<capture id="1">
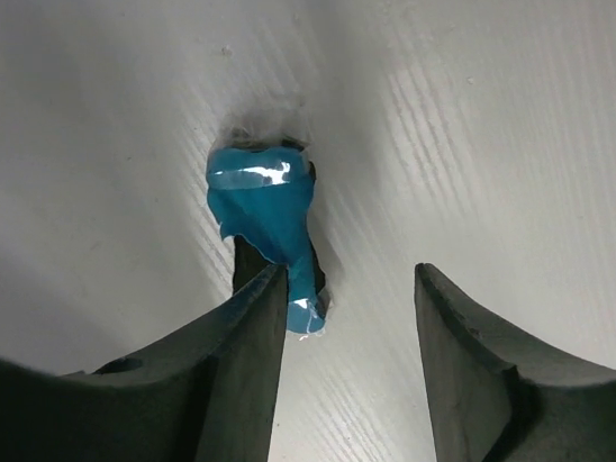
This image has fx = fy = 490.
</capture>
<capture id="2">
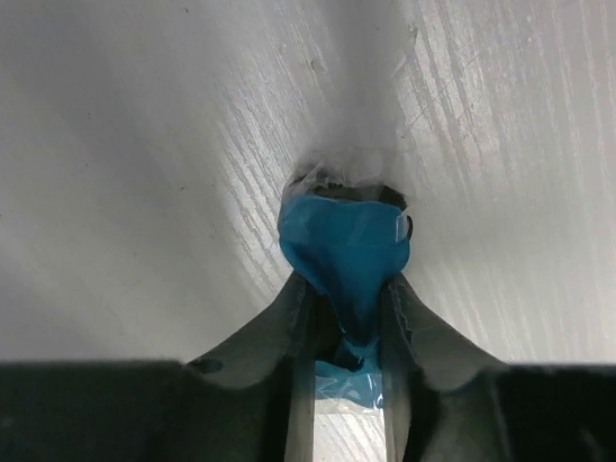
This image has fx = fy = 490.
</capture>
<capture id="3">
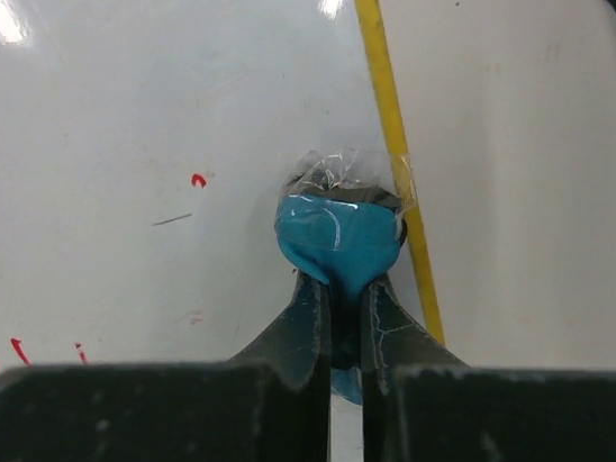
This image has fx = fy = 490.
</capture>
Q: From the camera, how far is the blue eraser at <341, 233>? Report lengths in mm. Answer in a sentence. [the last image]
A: The depth is 120 mm.
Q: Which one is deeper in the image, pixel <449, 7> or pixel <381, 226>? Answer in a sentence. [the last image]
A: The farther one is pixel <449, 7>.
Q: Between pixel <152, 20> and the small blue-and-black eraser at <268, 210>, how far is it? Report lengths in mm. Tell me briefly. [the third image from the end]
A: ~71 mm
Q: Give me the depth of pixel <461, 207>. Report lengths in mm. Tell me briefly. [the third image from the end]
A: Approximately 185 mm.
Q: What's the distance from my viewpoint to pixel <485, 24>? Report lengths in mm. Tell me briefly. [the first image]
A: About 157 mm.
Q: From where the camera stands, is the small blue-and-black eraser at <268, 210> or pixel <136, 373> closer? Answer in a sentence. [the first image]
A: Pixel <136, 373> is the nearer one.
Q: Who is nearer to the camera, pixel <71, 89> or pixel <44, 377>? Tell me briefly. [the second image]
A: Pixel <44, 377>, I think.
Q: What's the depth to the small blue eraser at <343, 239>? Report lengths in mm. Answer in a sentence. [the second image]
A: It's roughly 121 mm from the lens.
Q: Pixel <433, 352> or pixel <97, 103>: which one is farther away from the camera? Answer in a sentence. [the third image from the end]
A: That would be pixel <97, 103>.
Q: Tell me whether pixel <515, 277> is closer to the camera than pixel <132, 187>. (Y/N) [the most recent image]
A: Y
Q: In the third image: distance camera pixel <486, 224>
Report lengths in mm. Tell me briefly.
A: Looks like 303 mm.
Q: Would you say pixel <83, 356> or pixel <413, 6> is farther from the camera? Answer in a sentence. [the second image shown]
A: It's pixel <83, 356>.
